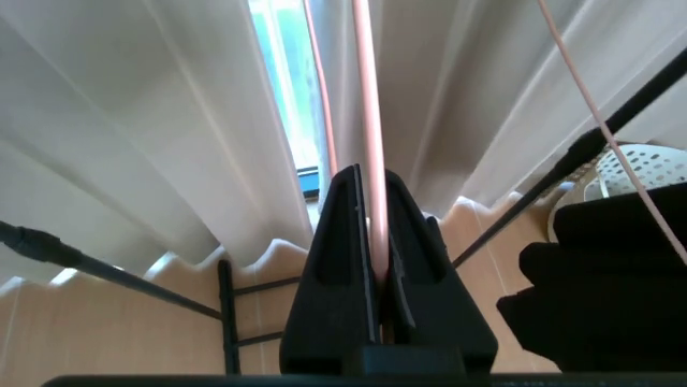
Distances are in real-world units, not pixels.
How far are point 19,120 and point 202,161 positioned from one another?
11.01 inches

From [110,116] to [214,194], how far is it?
0.326 metres

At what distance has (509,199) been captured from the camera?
4.361 feet

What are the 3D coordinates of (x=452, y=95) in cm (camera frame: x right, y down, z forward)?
(23.0, -20.2, 72.7)

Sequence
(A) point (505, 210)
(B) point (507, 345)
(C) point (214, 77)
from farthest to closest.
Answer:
(A) point (505, 210), (B) point (507, 345), (C) point (214, 77)

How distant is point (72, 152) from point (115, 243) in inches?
18.61

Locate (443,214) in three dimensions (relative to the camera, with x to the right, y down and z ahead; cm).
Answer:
(36.4, 7.5, 125.0)

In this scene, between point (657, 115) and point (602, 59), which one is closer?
point (602, 59)

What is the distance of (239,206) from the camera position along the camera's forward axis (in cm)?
92.5

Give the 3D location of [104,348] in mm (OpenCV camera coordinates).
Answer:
(-771, 508, 1140)

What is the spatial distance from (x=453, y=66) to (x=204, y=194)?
1.890ft

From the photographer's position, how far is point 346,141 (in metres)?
0.682

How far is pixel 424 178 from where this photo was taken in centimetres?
109.5

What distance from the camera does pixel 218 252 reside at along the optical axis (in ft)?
4.131

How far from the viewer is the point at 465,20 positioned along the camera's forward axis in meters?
0.522

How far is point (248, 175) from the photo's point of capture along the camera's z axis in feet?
2.769

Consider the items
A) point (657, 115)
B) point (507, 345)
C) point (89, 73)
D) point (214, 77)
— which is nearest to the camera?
point (89, 73)

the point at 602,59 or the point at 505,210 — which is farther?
the point at 505,210

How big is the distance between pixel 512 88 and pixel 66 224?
103.8 cm

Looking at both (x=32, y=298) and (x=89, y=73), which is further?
(x=32, y=298)

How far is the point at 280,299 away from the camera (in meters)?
1.194

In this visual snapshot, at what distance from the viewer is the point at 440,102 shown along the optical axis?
69.3 centimetres

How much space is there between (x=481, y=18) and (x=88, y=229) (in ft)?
3.315
